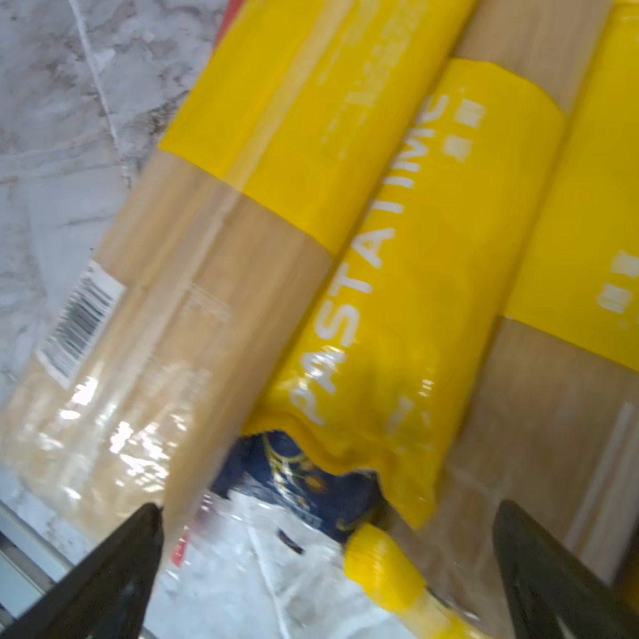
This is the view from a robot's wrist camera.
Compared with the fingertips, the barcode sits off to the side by eighty-four millimetres to the left.
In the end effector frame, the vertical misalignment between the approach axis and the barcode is thirty-two millimetres up.
